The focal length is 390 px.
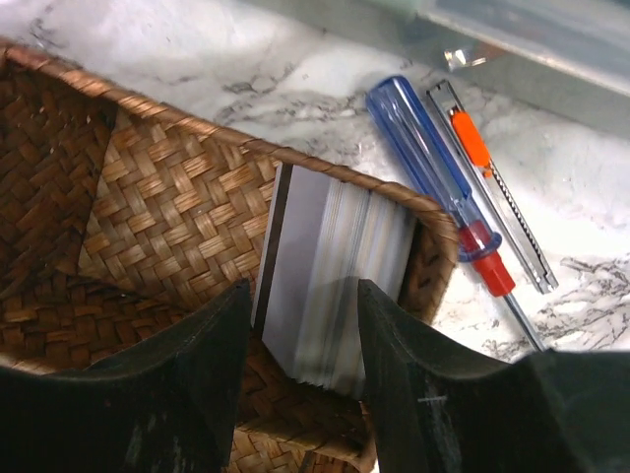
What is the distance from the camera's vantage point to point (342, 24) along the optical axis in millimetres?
178

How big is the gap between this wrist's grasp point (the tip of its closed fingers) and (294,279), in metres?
0.014

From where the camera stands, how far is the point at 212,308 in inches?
4.42

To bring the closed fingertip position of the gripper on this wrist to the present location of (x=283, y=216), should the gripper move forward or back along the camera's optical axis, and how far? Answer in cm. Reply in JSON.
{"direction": "forward", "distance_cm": 2.8}

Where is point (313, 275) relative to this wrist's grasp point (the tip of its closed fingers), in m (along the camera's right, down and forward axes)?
(0.004, -0.006, 0.001)

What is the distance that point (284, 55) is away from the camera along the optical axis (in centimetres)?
18.5

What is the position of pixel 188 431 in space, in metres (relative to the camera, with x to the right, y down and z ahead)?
(-0.027, 0.040, 0.079)

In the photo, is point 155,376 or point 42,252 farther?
point 42,252

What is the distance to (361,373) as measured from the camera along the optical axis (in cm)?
15.4

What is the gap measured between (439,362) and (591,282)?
192 mm

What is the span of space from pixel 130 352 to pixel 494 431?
0.238 feet

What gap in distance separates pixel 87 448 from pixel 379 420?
0.069 m

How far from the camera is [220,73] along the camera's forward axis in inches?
7.29

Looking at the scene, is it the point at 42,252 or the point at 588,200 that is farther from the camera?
the point at 588,200

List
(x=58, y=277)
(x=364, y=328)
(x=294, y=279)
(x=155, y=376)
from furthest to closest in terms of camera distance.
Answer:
(x=58, y=277) → (x=294, y=279) → (x=364, y=328) → (x=155, y=376)

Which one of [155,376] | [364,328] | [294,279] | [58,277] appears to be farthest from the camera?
[58,277]

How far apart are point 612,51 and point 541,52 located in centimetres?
1.5

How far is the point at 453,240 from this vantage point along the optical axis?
0.400 ft

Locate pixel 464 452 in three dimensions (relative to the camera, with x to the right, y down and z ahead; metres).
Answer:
(0.019, 0.028, 0.050)

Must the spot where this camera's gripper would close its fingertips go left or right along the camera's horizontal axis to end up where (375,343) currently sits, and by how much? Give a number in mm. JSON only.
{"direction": "right", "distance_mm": 21}

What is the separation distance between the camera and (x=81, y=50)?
18.1cm

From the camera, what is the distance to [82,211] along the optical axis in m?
0.186

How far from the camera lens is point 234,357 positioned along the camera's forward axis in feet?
0.393

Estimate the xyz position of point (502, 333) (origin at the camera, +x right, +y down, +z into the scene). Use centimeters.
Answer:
(10.4, 5.3, 21.5)

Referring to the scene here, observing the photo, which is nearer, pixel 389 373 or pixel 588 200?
pixel 389 373

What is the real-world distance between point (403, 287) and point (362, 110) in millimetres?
93

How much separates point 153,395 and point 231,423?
6.0 centimetres
